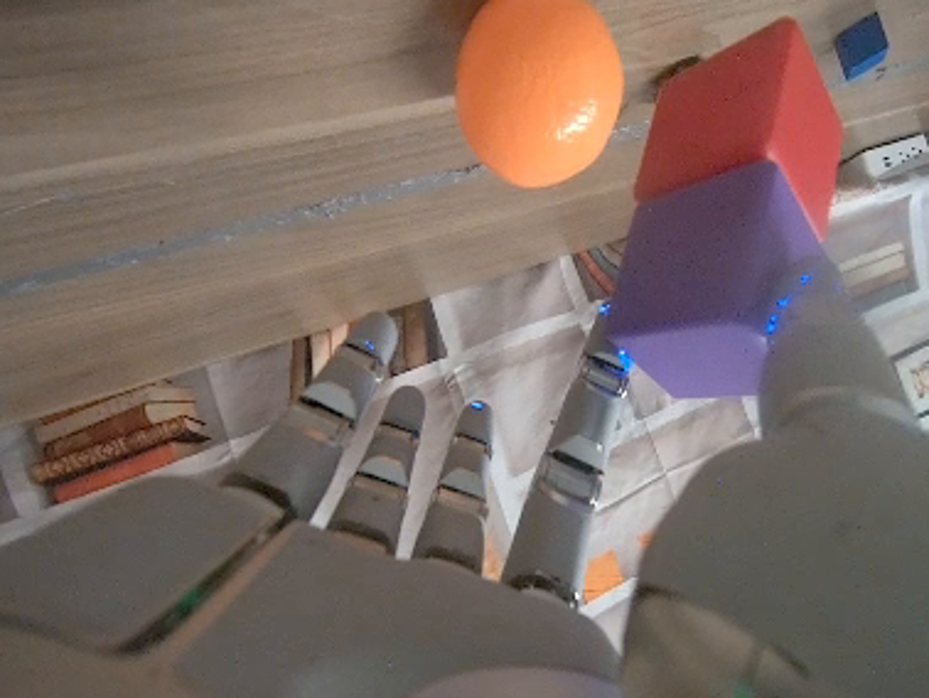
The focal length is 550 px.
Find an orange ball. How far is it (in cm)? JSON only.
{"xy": [541, 82], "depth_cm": 21.8}
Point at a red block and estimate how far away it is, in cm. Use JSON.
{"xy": [743, 109], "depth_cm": 13.2}
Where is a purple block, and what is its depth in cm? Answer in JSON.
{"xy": [711, 278], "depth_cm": 12.2}
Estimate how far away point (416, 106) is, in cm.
28.8
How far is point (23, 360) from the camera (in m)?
0.380
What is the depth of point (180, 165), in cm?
25.9
